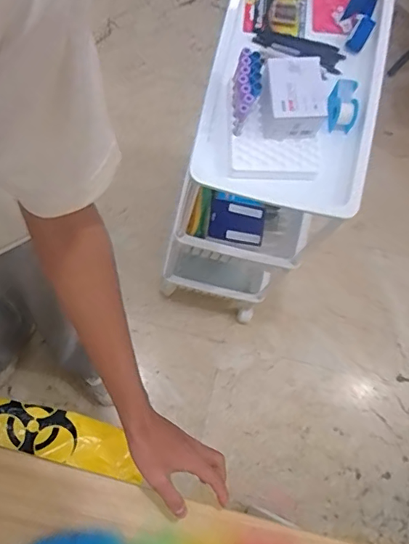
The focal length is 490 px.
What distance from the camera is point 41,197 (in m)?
0.35

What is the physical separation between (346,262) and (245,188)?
0.78 m

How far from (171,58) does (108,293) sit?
1.42 metres

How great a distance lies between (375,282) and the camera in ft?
4.89

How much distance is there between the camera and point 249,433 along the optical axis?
1286 mm

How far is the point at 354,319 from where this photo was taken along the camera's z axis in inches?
56.85

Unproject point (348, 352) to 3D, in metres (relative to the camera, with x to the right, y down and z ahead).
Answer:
(0.397, 0.233, 1.417)

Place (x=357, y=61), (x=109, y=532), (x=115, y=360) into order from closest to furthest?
(x=115, y=360) < (x=109, y=532) < (x=357, y=61)

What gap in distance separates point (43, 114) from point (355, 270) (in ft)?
4.33

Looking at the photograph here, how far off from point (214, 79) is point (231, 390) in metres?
0.79

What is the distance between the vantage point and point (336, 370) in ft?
4.58

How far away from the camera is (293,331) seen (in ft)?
4.61

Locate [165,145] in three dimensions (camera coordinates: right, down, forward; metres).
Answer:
(-0.125, -0.379, 1.561)

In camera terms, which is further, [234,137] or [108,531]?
[234,137]

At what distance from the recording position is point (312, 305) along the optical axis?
1432 millimetres

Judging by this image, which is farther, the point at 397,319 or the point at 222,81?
the point at 397,319

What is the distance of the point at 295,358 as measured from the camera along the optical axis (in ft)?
4.54

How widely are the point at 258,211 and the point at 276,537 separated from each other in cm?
65.8

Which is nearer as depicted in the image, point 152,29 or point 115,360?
point 115,360

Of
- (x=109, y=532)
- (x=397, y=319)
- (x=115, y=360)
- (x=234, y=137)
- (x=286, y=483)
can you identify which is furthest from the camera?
(x=397, y=319)

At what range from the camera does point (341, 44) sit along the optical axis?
35.53 inches

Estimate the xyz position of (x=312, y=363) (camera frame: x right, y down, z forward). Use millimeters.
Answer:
(294, 262, 1388)

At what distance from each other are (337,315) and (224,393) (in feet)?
1.30
